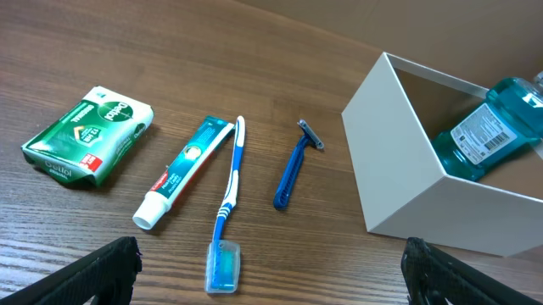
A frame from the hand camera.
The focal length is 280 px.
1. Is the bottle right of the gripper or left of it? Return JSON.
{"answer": "right"}
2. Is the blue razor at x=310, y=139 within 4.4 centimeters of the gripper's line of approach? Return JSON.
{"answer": false}
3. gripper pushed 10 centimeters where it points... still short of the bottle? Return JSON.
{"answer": true}
